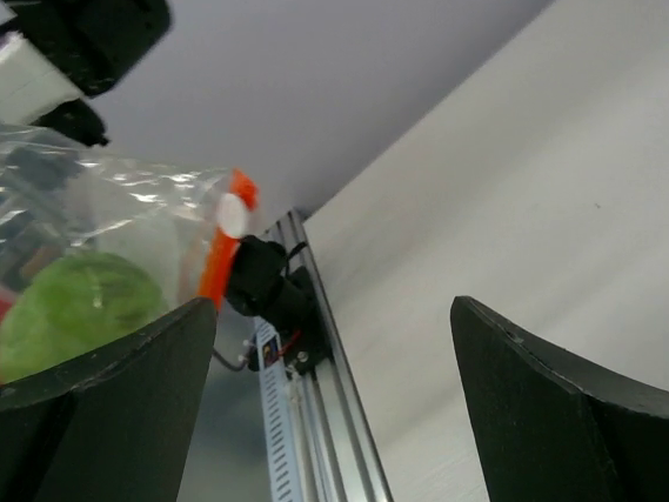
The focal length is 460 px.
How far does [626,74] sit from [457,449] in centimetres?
46.9

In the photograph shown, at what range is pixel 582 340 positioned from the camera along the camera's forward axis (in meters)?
0.374

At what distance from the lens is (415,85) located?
2.736 feet

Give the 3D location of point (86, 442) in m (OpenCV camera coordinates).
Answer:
(-0.040, 0.031, 0.075)

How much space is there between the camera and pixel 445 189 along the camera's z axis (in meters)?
0.626

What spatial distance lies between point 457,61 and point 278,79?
0.329m

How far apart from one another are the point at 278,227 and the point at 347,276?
0.984 feet

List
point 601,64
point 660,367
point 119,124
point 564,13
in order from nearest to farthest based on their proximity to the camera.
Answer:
point 660,367 < point 601,64 < point 564,13 < point 119,124

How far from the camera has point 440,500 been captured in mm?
373

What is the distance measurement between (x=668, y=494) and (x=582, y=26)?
0.758 metres

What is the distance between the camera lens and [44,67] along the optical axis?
32.4cm

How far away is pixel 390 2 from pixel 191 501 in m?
0.795

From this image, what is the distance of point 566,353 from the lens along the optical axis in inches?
3.84

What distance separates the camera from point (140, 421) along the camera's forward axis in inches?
3.75

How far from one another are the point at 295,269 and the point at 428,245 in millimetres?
250

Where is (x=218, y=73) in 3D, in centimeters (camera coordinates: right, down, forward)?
(-19.3, -29.5, 76.0)

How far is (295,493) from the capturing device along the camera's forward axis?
47.5 cm

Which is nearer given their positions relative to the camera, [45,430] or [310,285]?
[45,430]

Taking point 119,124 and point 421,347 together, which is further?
point 119,124

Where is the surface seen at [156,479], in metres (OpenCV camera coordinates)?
(-0.040, 0.051, 0.104)

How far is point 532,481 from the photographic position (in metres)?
0.089

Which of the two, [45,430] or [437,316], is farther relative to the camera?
[437,316]

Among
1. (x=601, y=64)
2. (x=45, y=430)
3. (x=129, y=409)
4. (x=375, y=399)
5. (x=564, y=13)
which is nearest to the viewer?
(x=45, y=430)
